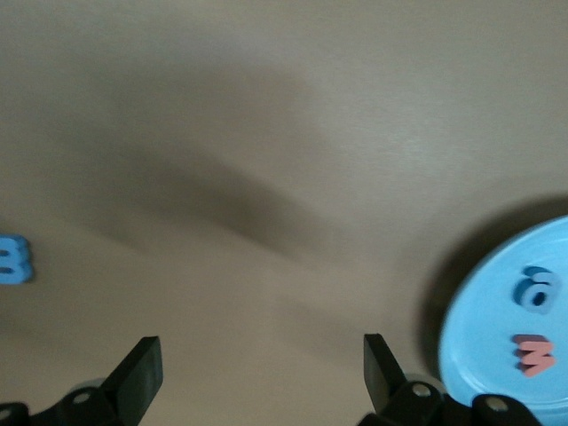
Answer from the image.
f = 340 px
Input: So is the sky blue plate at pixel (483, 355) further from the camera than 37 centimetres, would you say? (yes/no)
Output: no
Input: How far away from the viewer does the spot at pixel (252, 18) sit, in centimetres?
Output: 20.3 centimetres
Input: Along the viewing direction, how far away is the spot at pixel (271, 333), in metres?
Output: 0.268 metres
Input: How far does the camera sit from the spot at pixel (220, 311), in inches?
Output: 10.4 inches
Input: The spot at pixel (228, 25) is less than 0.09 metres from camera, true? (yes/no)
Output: no
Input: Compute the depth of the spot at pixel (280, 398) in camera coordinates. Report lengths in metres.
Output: 0.288 metres
